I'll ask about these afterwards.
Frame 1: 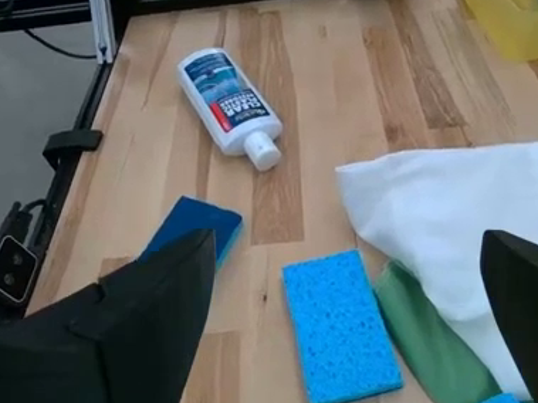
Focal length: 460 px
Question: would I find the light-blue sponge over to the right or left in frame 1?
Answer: Right.

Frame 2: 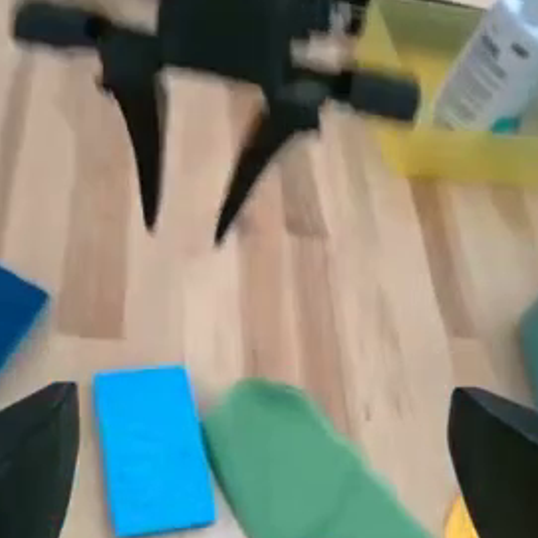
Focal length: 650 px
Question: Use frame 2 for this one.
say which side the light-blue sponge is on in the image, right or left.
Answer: Left.

